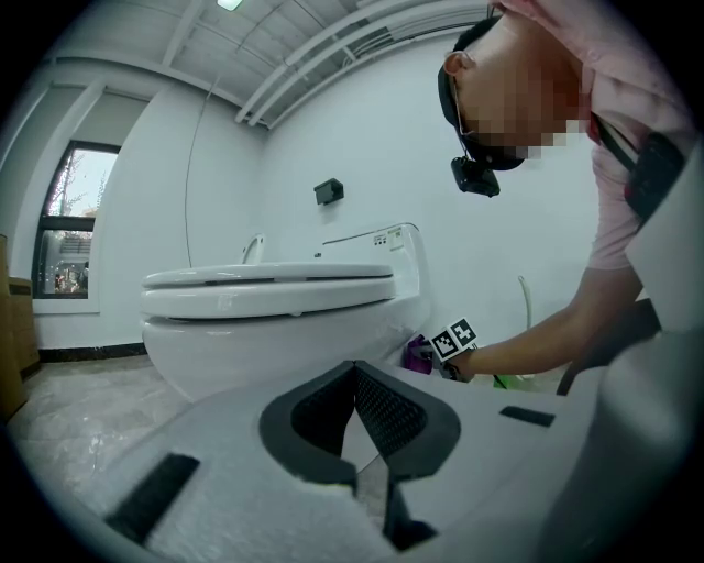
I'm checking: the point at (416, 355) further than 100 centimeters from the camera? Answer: Nope
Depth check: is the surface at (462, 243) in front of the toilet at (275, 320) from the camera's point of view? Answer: Nope
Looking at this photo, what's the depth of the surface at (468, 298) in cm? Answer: 66.3 centimeters
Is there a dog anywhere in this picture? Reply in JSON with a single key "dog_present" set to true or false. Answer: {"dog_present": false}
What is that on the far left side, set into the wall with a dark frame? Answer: a window
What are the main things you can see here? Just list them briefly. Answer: toilet, person, window, ceiling pipes, gripper
